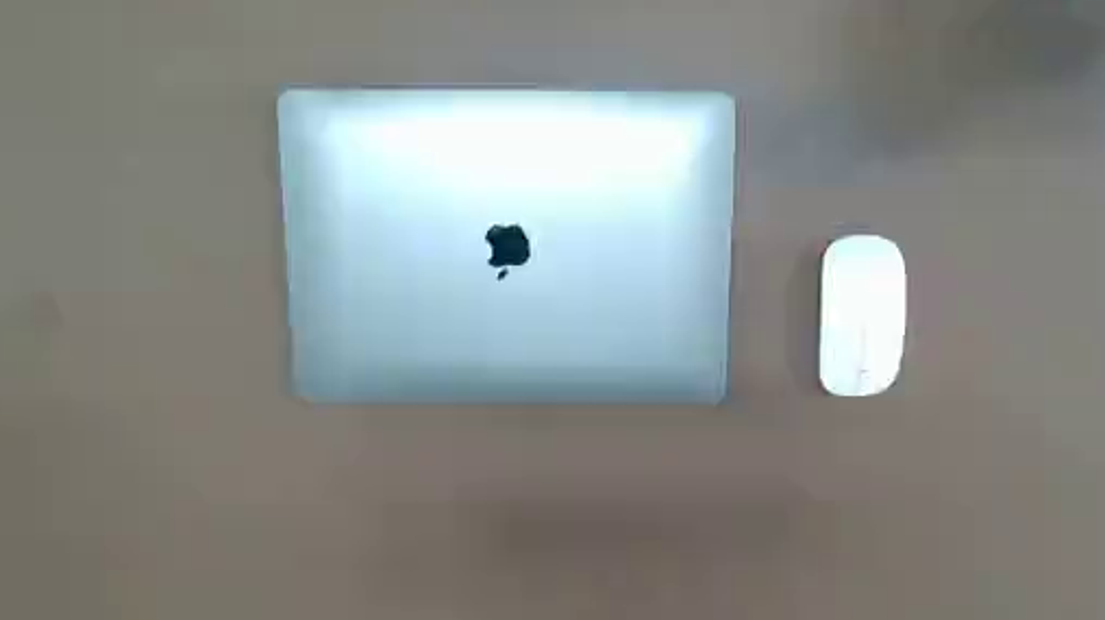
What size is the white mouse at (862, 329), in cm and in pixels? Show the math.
Actual size ≈ 11.0 cm
Endpoints: (861, 395), (864, 236)
Size in pixels = √((864 − 861)² + (395 − 236)²) = 159 px
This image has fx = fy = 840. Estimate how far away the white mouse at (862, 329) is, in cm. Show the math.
Distance = focal length × actual size ÷ size in pixels = 840 × 11.0 ÷ 159 = 58.1 cm
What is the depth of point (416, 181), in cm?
56.5
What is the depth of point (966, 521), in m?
0.629
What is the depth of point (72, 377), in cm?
59.7
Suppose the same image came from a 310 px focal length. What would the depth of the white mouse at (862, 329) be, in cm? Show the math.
Distance = focal length × actual size ÷ size in pixels = 310 × 11.0 ÷ 159 = 21.4 cm
